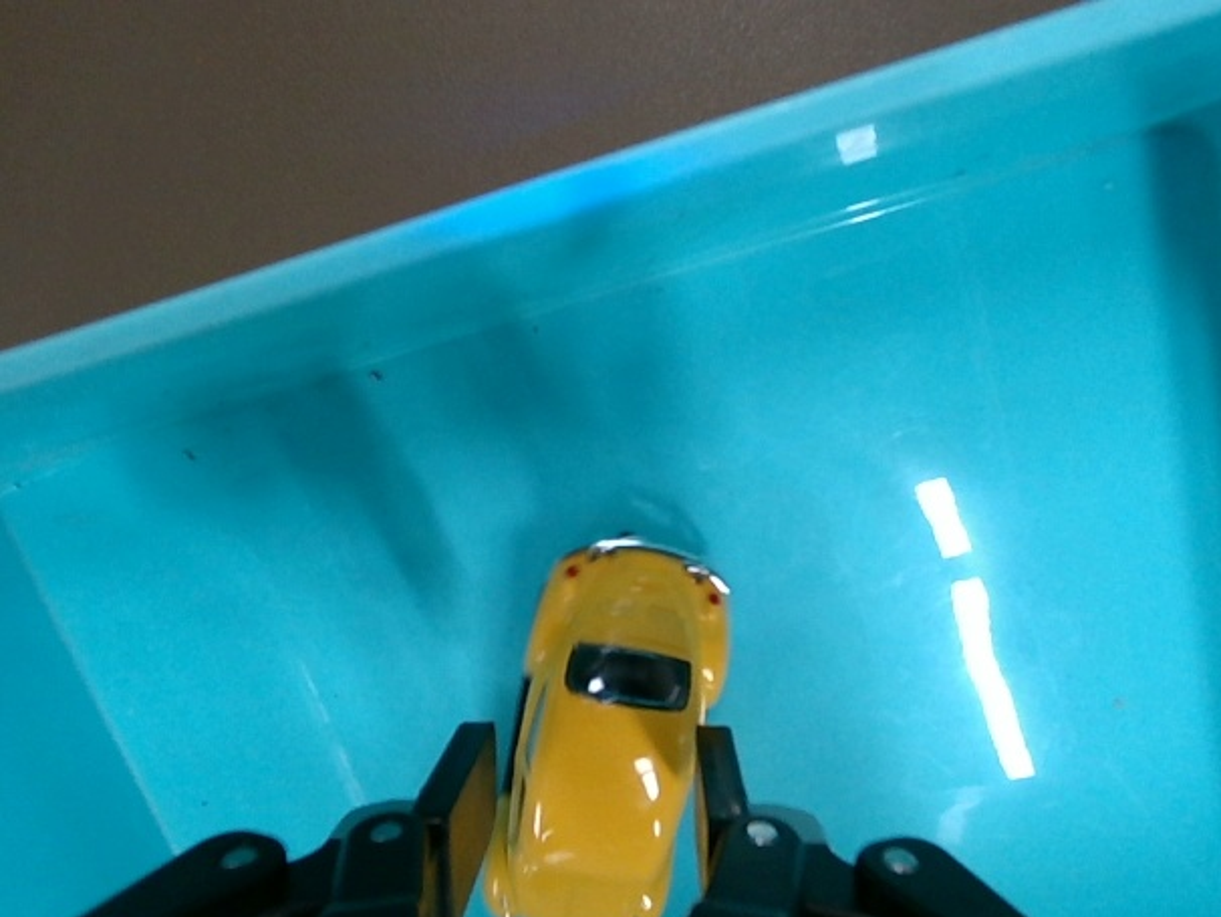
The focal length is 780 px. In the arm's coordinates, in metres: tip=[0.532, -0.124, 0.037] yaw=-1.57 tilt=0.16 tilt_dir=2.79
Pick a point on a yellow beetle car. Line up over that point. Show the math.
Yellow beetle car: pixel (629, 645)
Spot straight below the gripper: (598, 770)
Gap right in the image ≈ 0.007 m
Gap up in the image ≈ 0.028 m
Image right, in the arm's axes = (cos(yaw), sin(yaw)) = (cos(-1.57), sin(-1.57)) = (0.001, -1.000)
Image up, in the arm's axes = (-sin(yaw), cos(yaw)) = (1.000, 0.001)
Move = gap right × image right + gap up × image up = 0.007 × (0.001, -1.000) + 0.028 × (1.000, 0.001) = (0.028, -0.007) m
Goal = tip + move = (0.532, -0.124) + (0.028, -0.007) = (0.560, -0.131) m
Length of the move = √(0.028² + (-0.007)²) = 0.029 m
Already lined up (within 0.02 m)? 0.029 ≥ 0.02, so no
